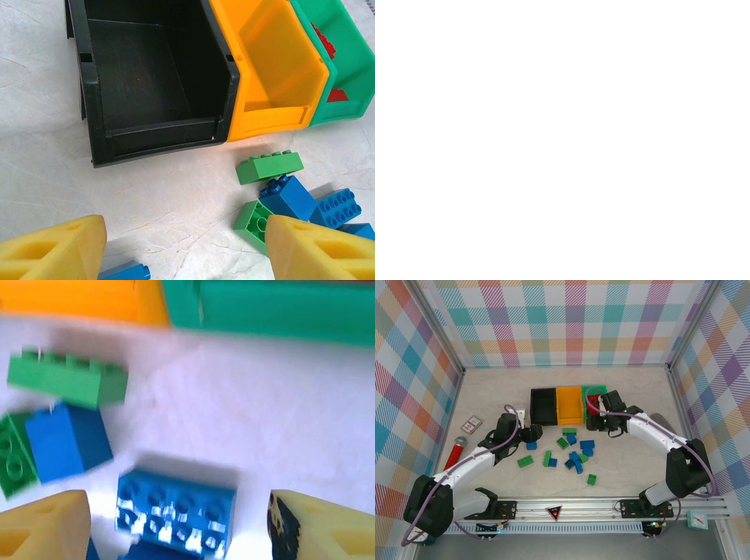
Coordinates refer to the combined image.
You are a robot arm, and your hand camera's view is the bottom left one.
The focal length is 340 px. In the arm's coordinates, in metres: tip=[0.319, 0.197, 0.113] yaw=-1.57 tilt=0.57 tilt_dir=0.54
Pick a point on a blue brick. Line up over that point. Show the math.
Blue brick: at (177, 493)
Spot straight below the gripper: (234, 446)
Gap right in the image ~ -0.027 m
Gap up in the image ~ -0.022 m
Image right, in the arm's axes = (cos(yaw), sin(yaw)) = (cos(-1.57), sin(-1.57)) = (0.001, -1.000)
Image up, in the arm's axes = (-sin(yaw), cos(yaw)) = (1.000, 0.001)
Move = gap right * image right + gap up * image up = -0.027 * (0.001, -1.000) + (-0.022) * (1.000, 0.001) = (-0.022, 0.027) m
Target = tip + move = (0.319, 0.197) + (-0.022, 0.027) = (0.297, 0.224) m
Length of the move = sqrt((-0.022)**2 + 0.027**2) = 0.035 m
Lined up to begin with (within 0.02 m)? 0.035 >= 0.02, so no
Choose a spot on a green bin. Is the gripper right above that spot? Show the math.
Green bin: at (306, 305)
Spot straight below the gripper: (234, 446)
Gap right in the image ~ 0.036 m
Gap up in the image ~ 0.065 m
Image right, in the arm's axes = (cos(yaw), sin(yaw)) = (cos(-1.57), sin(-1.57)) = (0.001, -1.000)
Image up, in the arm's axes = (-sin(yaw), cos(yaw)) = (1.000, 0.001)
Move = gap right * image right + gap up * image up = 0.036 * (0.001, -1.000) + 0.065 * (1.000, 0.001) = (0.065, -0.036) m
Target = tip + move = (0.319, 0.197) + (0.065, -0.036) = (0.384, 0.161) m
Length of the move = sqrt(0.065**2 + (-0.036)**2) = 0.074 m
Lined up (within 0.02 m)? 0.074 >= 0.02, so no
